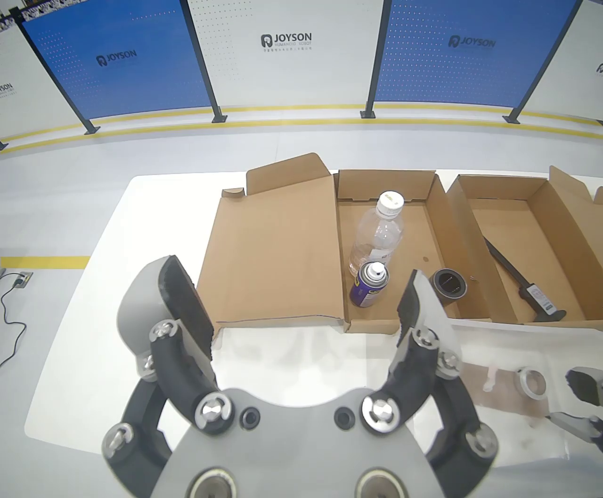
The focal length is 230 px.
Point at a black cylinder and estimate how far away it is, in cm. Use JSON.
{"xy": [450, 283], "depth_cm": 35.0}
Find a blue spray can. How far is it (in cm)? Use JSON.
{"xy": [370, 283], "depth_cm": 31.5}
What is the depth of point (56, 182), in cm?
188.1
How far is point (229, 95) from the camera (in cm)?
211.3
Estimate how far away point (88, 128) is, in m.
2.34
